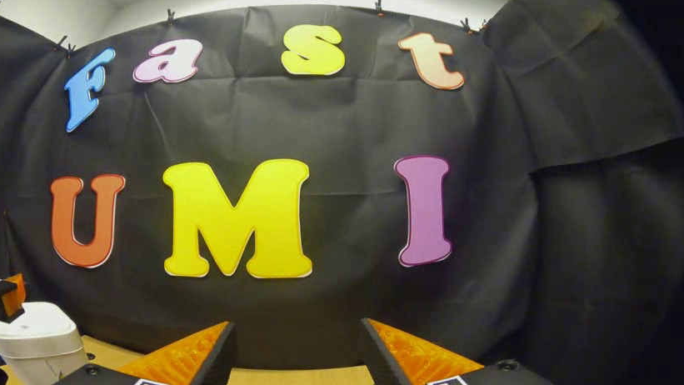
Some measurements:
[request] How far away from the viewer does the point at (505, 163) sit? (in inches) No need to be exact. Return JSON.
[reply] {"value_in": 30}
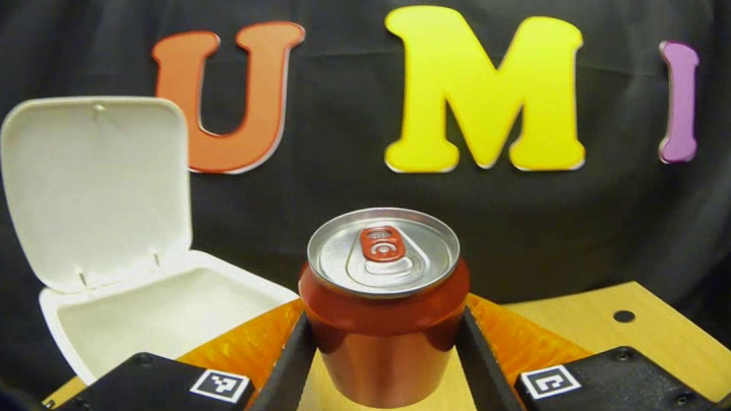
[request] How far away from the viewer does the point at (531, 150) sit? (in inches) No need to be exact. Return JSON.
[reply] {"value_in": 18}
